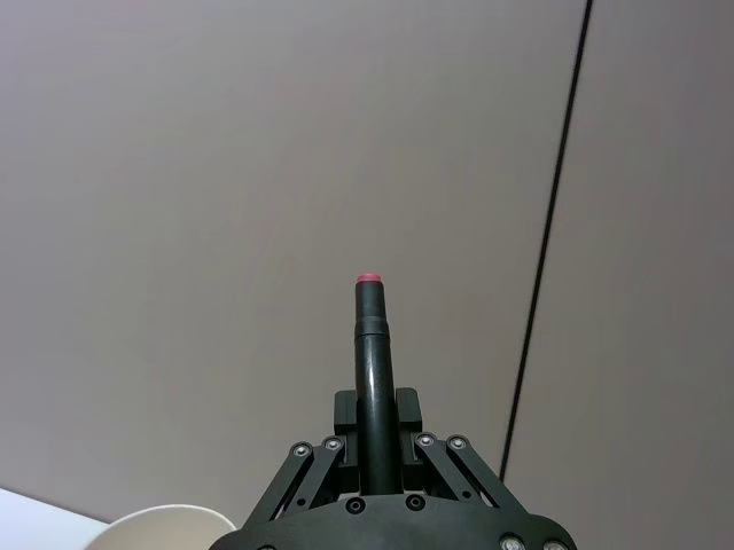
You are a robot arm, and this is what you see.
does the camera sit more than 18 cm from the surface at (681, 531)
yes
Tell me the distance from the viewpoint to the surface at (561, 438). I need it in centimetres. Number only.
30.5
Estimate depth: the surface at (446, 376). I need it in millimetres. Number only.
321
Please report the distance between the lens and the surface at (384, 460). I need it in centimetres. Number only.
13.3
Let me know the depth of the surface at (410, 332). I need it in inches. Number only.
12.7
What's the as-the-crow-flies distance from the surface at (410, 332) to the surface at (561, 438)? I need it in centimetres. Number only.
12.5
